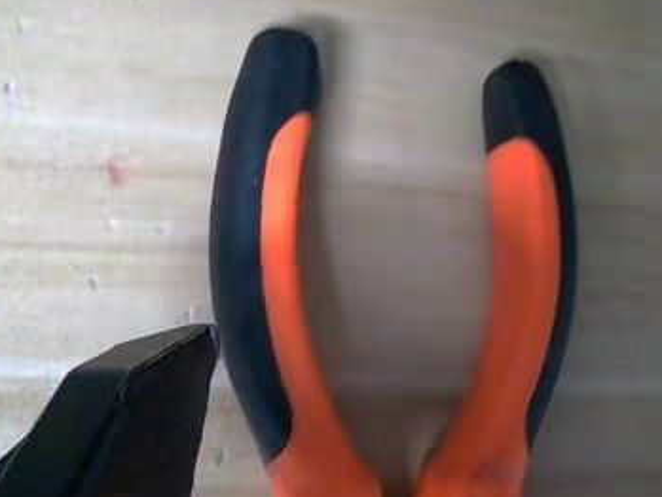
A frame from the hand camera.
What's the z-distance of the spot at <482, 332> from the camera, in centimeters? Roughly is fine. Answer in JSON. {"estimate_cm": 14}
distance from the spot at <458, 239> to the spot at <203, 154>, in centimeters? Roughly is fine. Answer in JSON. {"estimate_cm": 5}
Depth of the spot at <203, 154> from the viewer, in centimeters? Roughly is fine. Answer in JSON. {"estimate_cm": 13}
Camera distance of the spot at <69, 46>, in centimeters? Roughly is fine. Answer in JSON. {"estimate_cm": 13}
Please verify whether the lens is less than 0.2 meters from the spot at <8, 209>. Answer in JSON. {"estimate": true}
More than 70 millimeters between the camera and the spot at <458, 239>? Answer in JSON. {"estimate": true}
